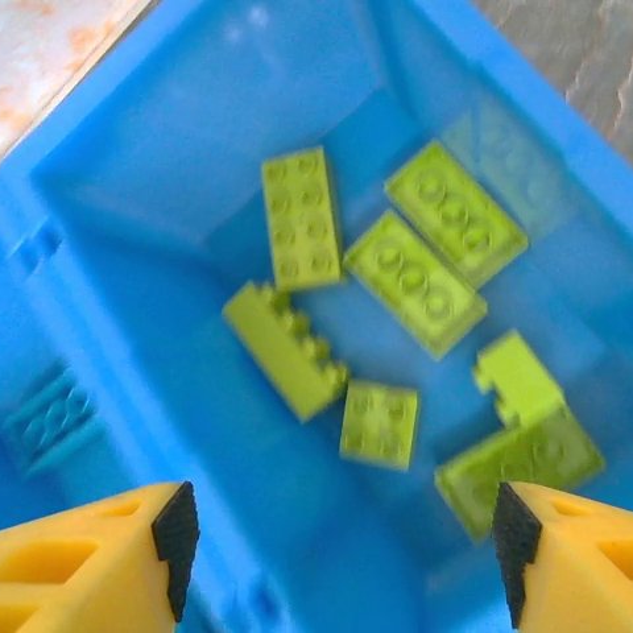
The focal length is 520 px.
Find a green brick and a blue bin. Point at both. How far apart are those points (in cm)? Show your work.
Green brick: at (435, 303), depth ≈ 23.4 cm
Blue bin: at (83, 273), depth ≈ 16.8 cm
Offset in the image plane ≈ 12.8 cm
Depth offset = 23.4 − 16.8 = 6.6 cm
Total distance = √(offset in the image plane² + depth offset²) = √(12.8² + 6.6²) = 14.4 cm
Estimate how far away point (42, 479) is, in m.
0.288
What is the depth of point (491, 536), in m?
0.220
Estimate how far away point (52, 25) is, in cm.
31.2
